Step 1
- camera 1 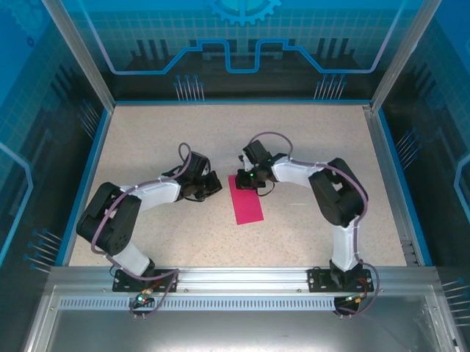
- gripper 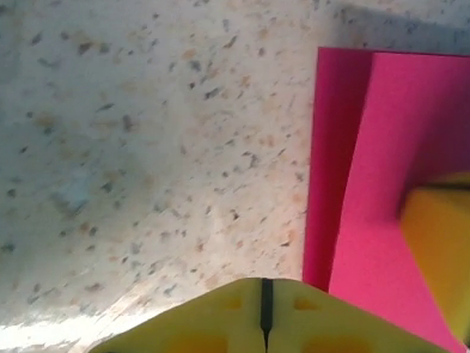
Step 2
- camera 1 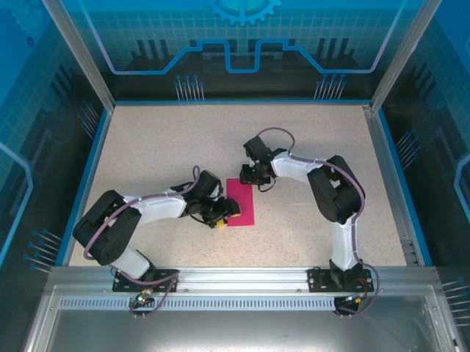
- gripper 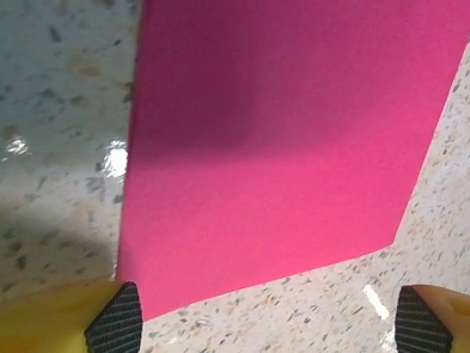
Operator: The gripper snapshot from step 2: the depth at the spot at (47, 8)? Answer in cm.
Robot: 6.3 cm.
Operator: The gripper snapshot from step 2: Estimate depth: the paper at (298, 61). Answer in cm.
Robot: 9.6 cm.
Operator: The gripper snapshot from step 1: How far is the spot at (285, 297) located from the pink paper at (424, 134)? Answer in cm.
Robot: 8.4 cm.
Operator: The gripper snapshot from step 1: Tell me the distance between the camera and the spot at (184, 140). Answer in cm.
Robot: 11.4 cm.
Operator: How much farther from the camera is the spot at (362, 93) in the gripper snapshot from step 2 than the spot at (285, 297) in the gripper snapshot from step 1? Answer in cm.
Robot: 2.9 cm.
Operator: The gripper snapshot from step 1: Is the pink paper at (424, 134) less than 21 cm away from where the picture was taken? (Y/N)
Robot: Y.
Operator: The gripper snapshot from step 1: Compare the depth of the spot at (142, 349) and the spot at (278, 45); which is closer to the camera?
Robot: The spot at (142, 349).
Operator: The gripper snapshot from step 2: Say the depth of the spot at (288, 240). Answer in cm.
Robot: 12.7 cm.
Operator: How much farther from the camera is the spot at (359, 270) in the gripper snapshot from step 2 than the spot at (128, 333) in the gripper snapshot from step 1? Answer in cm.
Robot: 9.5 cm.
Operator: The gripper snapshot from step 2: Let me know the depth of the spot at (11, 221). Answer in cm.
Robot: 7.9 cm.
